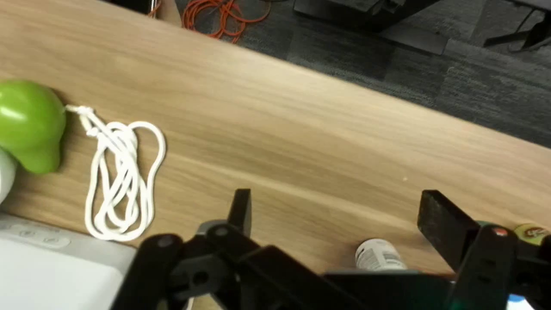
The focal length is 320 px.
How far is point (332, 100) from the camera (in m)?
0.316
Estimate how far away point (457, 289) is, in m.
0.078
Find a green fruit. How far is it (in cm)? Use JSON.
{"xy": [31, 106], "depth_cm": 28.4}
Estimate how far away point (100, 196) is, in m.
0.351
